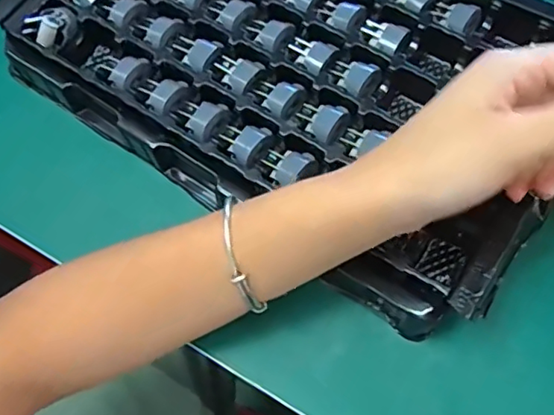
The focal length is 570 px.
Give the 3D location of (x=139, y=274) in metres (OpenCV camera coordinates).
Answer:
(-0.070, 0.034, 0.296)

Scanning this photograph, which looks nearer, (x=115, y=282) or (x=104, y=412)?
(x=115, y=282)

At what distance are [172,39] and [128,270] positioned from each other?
0.165 m

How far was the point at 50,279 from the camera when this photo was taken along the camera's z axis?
1.060ft

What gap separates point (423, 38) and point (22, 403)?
31.9cm

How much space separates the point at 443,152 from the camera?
0.249 m

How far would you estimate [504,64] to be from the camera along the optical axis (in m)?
0.254

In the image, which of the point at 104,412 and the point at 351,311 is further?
the point at 104,412

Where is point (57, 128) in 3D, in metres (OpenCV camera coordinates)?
(-0.221, -0.080, 0.583)

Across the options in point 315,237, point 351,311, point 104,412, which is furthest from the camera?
point 104,412

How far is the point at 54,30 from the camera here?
384mm

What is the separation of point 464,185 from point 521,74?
59 millimetres

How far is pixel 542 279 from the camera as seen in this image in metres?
0.347

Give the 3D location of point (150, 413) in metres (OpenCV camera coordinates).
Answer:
(-0.109, 0.178, 0.504)

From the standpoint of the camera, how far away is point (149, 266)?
29.5 cm

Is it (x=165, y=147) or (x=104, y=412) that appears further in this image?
(x=104, y=412)

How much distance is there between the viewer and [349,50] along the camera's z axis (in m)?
0.363

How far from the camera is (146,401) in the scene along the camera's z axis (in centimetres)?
50.8

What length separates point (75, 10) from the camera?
0.389m

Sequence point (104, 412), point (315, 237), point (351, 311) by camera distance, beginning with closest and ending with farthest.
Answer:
point (315, 237) < point (351, 311) < point (104, 412)

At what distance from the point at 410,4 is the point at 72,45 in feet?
0.751

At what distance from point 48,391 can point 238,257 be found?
136mm

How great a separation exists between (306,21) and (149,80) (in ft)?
0.359
